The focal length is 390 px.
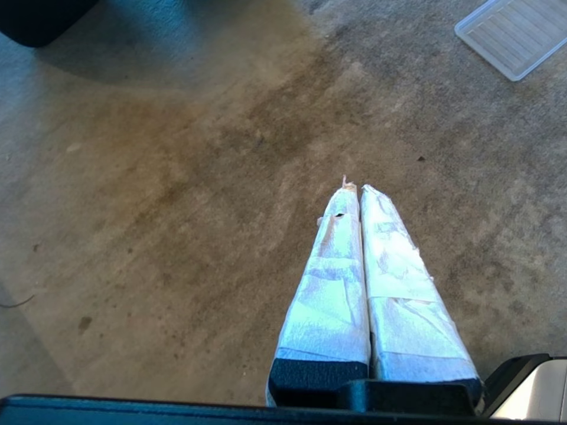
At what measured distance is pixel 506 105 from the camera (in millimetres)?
740

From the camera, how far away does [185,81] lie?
0.832m

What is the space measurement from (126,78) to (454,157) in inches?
27.55

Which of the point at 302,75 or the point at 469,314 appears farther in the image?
the point at 302,75

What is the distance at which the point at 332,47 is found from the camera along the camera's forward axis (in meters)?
0.826

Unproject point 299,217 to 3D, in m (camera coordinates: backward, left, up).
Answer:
(-0.708, -0.032, -0.010)

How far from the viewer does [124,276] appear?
70.6 centimetres

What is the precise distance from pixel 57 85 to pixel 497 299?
97.3cm

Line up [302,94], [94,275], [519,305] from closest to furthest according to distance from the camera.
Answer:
[519,305] → [94,275] → [302,94]

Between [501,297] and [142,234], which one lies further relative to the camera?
[142,234]

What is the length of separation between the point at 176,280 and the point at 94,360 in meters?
0.183

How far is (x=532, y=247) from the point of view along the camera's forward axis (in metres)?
0.645

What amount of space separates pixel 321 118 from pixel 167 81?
1.108 ft

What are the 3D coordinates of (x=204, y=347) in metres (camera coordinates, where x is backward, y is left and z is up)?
(-0.651, 0.130, -0.228)

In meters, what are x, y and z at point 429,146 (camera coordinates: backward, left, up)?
(-0.728, -0.289, 0.131)

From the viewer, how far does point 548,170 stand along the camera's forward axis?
687 mm

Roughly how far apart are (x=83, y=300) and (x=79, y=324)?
1.61 inches

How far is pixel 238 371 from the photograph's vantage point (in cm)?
63.4

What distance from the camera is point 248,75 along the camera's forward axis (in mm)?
822

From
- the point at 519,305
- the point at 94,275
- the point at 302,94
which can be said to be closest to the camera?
the point at 519,305

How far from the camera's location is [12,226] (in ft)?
2.491

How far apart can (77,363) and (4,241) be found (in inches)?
10.82

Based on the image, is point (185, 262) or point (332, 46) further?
point (332, 46)
